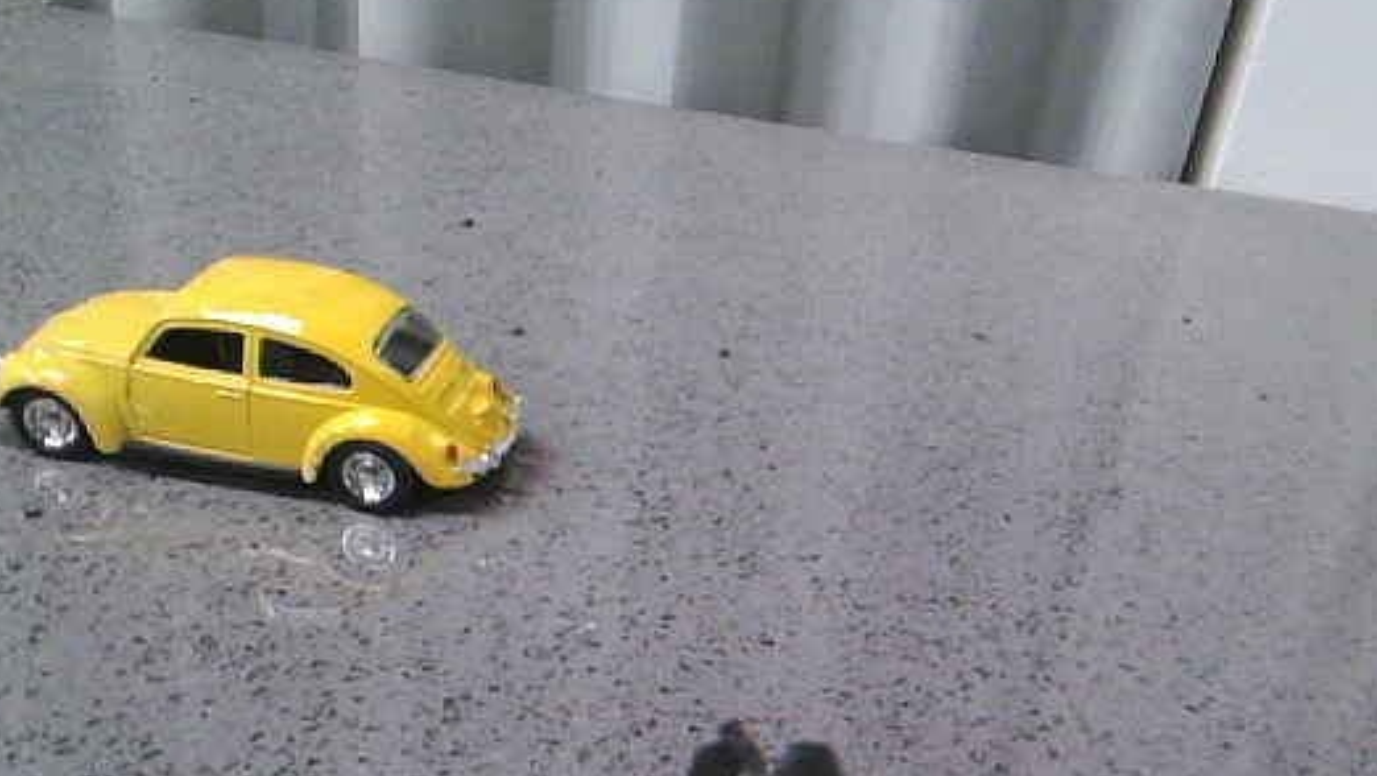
[INFO] the yellow beetle at pixel (288, 365)_width: 4.5cm
[INFO] the yellow beetle at pixel (288, 365) depth estimate: 26.7cm
